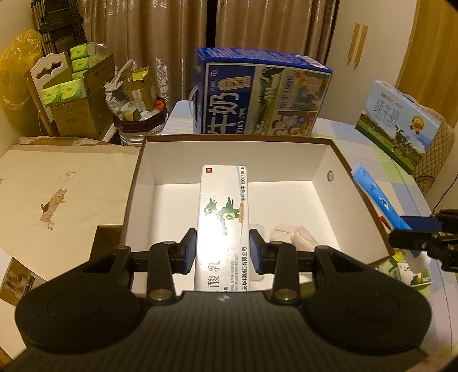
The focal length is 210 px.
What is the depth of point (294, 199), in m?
0.410
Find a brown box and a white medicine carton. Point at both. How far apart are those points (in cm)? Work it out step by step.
Brown box: at (142, 92), depth ≈ 92.8 cm
White medicine carton: at (223, 226), depth ≈ 15.1 cm
Gap across the image ≈ 61.4 cm
Depth gap = 92.8 − 15.1 = 77.7 cm
Distance = √(gap across the image² + depth gap²) = √(61.4² + 77.7²) = 99.0 cm
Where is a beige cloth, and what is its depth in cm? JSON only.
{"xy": [294, 26], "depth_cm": 107.8}
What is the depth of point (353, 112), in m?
0.911
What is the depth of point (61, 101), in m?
0.740
